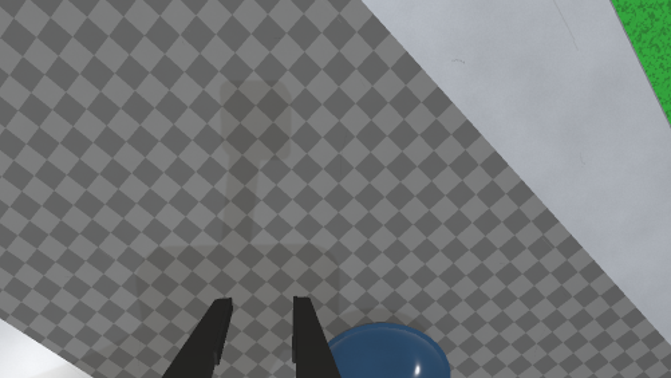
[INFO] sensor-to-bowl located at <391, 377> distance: 258mm
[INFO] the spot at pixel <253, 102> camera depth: 204mm
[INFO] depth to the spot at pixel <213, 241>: 225mm
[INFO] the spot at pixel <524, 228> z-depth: 237mm
